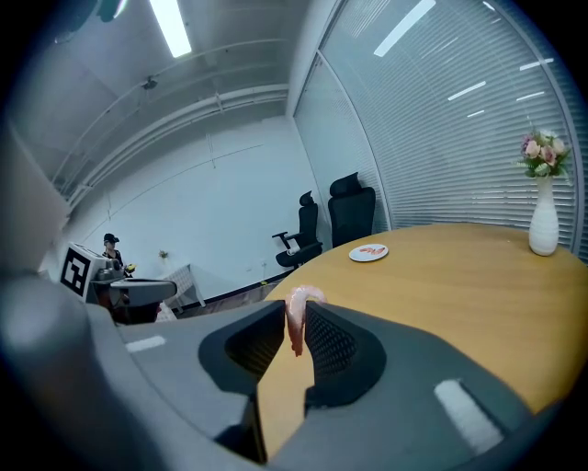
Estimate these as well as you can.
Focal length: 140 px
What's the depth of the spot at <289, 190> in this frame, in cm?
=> 202 cm
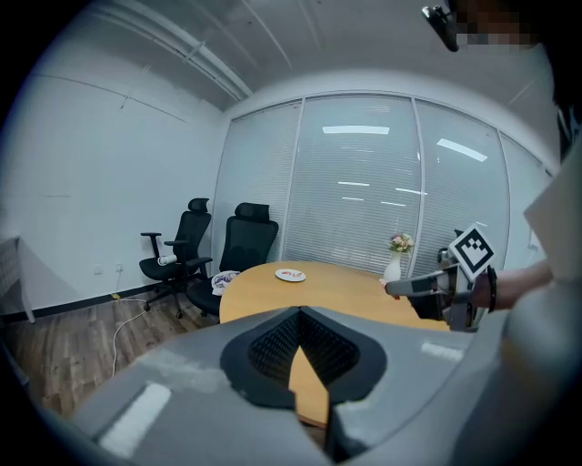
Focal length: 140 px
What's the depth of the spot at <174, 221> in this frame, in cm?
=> 132 cm
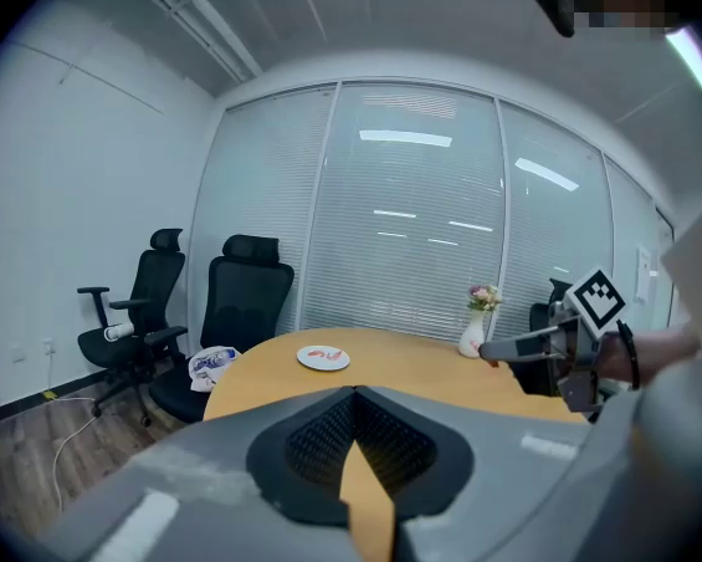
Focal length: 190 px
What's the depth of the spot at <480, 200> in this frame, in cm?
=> 85 cm
